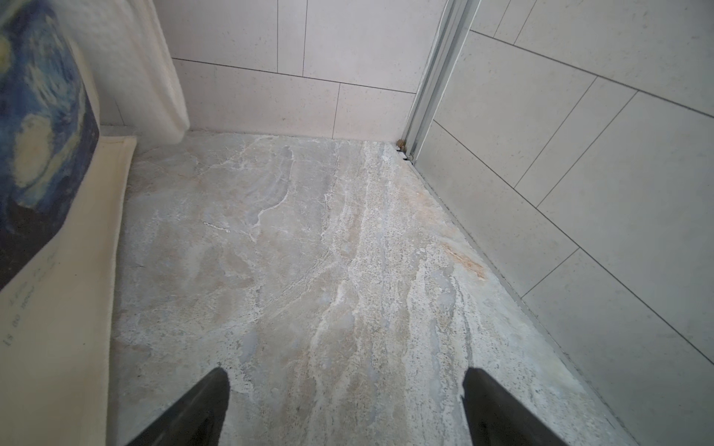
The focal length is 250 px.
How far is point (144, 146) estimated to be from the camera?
0.312m

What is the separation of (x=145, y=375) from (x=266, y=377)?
0.233 ft

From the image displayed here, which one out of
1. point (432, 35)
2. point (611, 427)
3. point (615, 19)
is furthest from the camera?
point (432, 35)

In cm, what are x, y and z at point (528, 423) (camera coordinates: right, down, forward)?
(4.9, 4.7, 6.7)

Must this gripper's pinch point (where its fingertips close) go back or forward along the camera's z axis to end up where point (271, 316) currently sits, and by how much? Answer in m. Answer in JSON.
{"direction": "forward", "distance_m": 0.097}

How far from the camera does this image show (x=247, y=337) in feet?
0.585

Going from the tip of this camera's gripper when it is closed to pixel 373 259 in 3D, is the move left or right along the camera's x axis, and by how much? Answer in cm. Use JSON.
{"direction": "right", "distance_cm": 2.6}

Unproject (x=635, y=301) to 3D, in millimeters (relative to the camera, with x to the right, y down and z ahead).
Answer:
(254, 53, 219)

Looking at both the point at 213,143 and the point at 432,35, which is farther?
the point at 432,35

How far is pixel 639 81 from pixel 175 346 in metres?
0.407

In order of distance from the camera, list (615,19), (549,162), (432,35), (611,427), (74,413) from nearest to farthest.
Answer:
(74,413) → (611,427) → (615,19) → (549,162) → (432,35)

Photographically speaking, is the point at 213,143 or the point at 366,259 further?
the point at 213,143

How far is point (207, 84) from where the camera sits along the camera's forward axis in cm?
35.3

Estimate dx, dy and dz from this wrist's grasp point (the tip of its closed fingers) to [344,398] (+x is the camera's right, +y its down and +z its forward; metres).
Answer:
(-0.002, 0.049, 0.068)

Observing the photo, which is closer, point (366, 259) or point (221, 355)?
point (221, 355)

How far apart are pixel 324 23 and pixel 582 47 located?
0.980 feet

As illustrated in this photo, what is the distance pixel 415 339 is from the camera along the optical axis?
0.658 ft

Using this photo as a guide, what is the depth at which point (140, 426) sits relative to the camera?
13.5 centimetres

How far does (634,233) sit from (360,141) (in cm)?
34.5

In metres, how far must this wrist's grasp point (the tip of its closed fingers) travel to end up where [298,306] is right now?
0.114

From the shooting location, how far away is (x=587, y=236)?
0.251 meters

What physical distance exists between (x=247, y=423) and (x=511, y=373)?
19.4cm

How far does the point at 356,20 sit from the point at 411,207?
26.2 cm

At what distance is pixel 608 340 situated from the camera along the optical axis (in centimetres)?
23.8

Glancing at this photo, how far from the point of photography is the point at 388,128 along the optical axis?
0.475 meters

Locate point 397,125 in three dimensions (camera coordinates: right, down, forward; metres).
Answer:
(0.097, -0.195, 0.475)

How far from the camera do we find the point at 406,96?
0.445 meters
